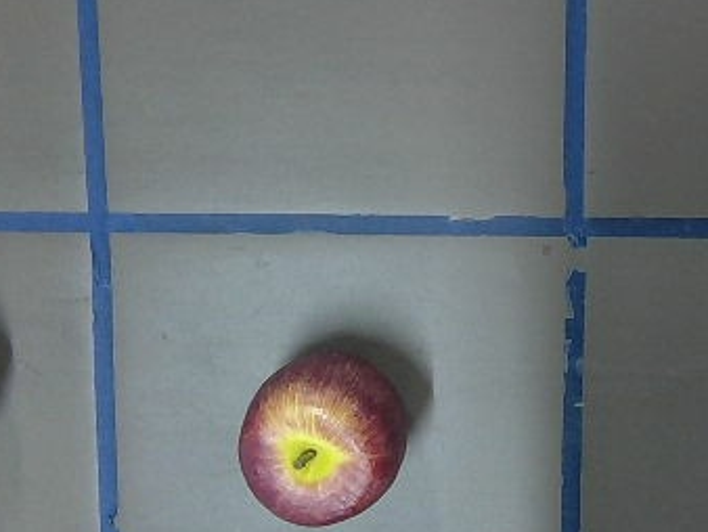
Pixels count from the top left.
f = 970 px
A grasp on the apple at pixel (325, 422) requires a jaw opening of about 8.1 cm.
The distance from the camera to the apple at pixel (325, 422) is 44.2 cm.
